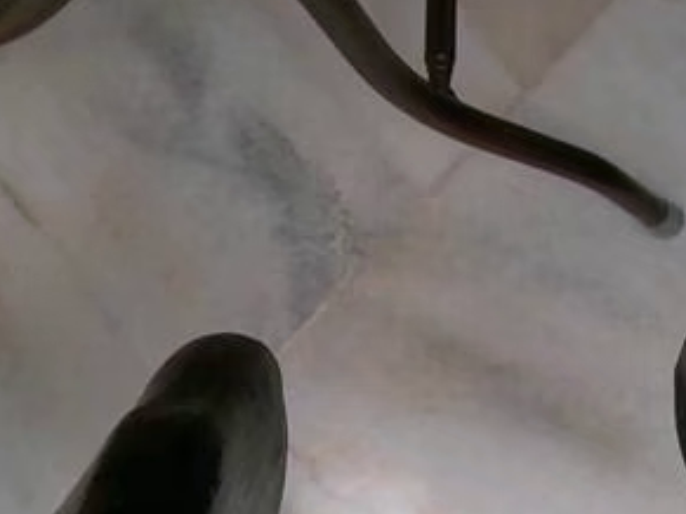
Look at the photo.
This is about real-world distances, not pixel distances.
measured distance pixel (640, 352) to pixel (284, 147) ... 11.7 in.
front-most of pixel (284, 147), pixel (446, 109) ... Pixel (446, 109).
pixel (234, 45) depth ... 27.3 in.
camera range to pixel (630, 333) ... 26.8 in.
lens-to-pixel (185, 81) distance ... 27.0 in.
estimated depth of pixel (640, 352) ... 26.7 in.
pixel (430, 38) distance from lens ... 22.4 in.
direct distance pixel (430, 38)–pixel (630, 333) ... 10.5 in.
